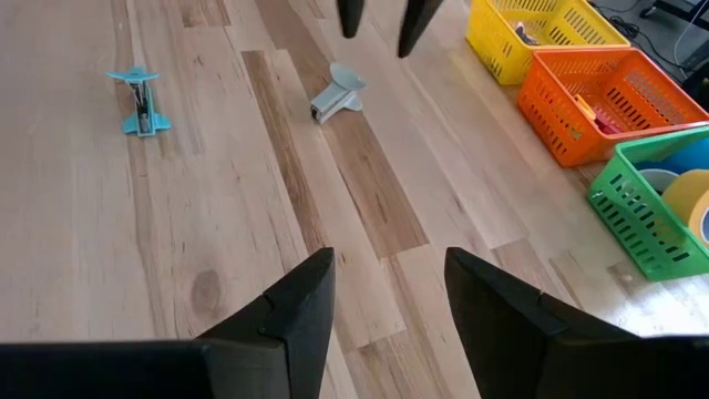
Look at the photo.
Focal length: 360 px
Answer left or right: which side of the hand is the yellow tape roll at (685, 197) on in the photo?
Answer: right
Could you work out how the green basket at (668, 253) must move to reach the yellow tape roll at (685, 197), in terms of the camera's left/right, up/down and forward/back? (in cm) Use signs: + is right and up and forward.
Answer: [+0.0, +4.2, -1.3]
